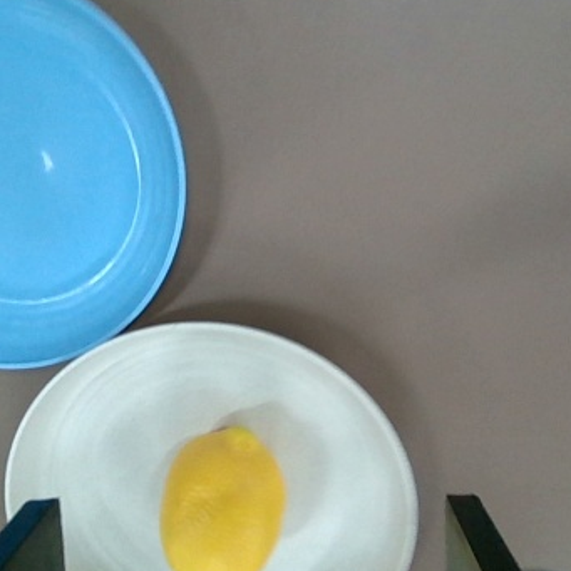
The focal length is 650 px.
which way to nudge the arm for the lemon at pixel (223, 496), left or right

Left.

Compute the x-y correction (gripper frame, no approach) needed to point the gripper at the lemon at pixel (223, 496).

Left: 22 mm, down: 61 mm.

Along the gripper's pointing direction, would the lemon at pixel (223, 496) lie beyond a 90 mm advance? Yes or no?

Yes.

